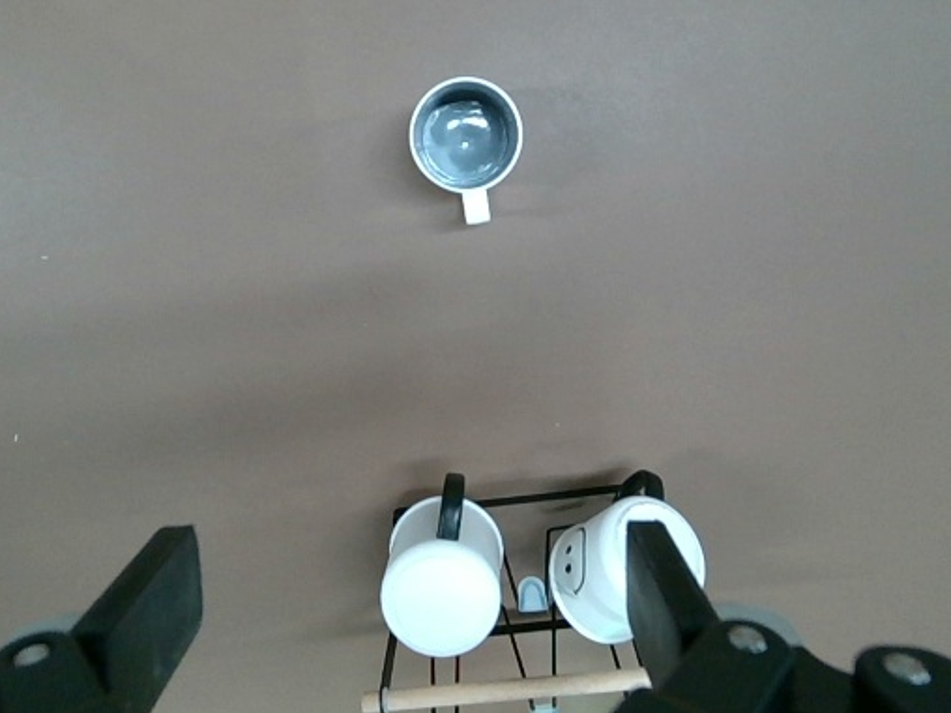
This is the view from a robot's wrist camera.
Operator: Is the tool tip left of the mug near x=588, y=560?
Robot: Yes
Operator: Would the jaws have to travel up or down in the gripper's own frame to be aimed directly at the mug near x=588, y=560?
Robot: Down
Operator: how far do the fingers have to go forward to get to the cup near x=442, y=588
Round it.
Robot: Approximately 13in
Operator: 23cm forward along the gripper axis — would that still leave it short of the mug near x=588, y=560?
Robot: Yes
